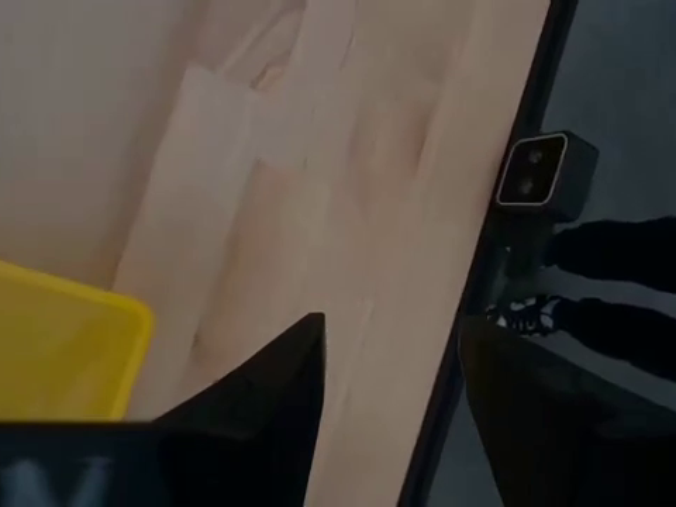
Of the two, point (x=4, y=324) and point (x=344, y=38), which is closest to the camera? Tell me briefly.
Point (x=4, y=324), it seems.
distance camera point (x=447, y=227)
Tell me briefly.
Approximately 286 mm.
What's the depth to point (x=483, y=247)? Answer in a sentence.
It's about 292 mm away.
how far away is point (x=397, y=392) from point (x=447, y=227)
Answer in a sentence.
They're about 108 mm apart.
Tell me the distance from the viewpoint to point (x=397, y=392). Answer in a sentence.
That's 285 mm.
